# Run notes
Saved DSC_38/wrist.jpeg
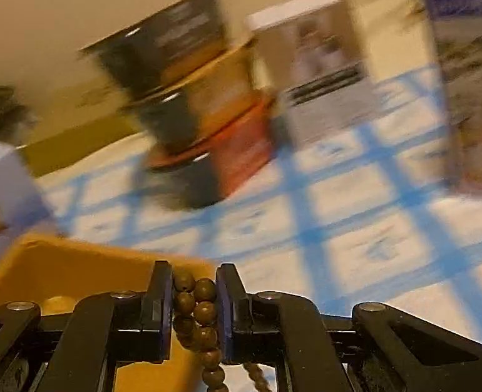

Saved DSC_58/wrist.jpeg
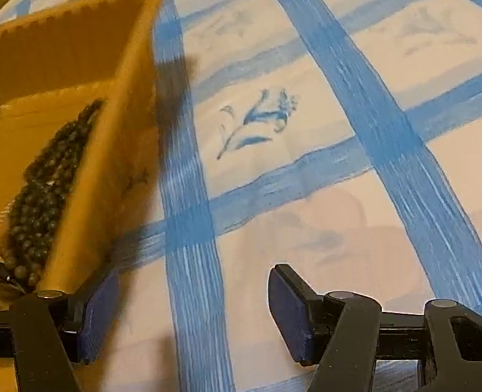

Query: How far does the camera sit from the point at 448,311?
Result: 8.7cm
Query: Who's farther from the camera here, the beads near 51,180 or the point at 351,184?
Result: The beads near 51,180
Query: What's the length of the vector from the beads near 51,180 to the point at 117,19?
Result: 12.9cm
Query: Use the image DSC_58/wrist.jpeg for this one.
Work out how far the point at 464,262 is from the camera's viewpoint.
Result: 17.6cm
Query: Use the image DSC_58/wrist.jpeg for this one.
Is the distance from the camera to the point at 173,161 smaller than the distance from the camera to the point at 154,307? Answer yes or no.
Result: No
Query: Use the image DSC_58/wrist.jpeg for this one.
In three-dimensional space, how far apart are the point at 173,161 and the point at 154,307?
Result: 9.9cm
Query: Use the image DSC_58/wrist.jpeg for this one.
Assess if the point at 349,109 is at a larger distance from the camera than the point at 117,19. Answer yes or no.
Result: No
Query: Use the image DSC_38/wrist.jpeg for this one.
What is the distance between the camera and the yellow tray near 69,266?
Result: 44.9cm
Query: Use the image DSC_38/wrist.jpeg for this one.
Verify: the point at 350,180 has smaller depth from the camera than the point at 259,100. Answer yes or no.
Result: Yes
